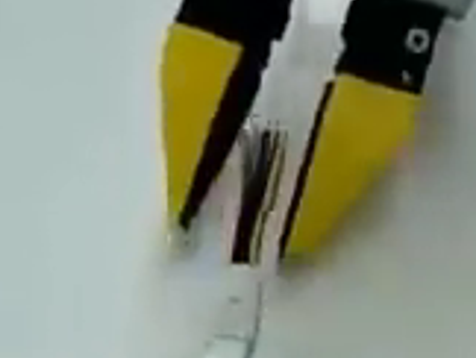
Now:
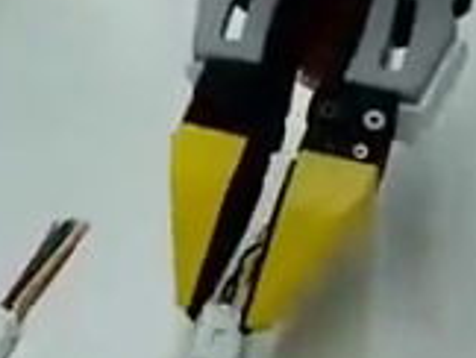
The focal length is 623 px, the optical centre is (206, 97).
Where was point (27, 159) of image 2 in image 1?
hidden
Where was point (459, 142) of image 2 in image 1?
out of view
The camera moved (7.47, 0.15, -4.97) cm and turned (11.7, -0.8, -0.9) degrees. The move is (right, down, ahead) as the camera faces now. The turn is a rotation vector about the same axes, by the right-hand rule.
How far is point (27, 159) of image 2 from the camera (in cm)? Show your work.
Match in image 1: hidden, so can't triangulate
Estimated depth ~ 29.9 cm
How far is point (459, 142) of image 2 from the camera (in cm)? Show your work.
Match in image 1: out of view, so can't triangulate
Estimated depth ~ 29.5 cm
